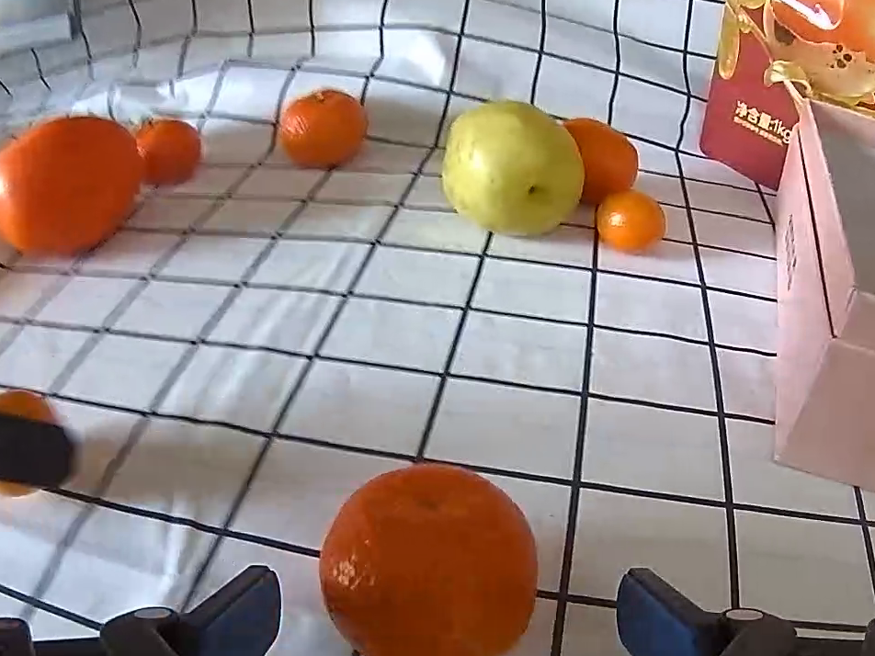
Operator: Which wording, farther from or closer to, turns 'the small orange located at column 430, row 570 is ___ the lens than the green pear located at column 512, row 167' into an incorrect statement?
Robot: farther from
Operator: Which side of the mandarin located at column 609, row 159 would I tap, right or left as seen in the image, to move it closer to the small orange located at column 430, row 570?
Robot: right
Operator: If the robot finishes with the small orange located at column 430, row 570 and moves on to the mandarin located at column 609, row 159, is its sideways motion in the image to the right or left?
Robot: right
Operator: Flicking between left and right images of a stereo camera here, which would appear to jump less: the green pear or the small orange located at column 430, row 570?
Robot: the green pear
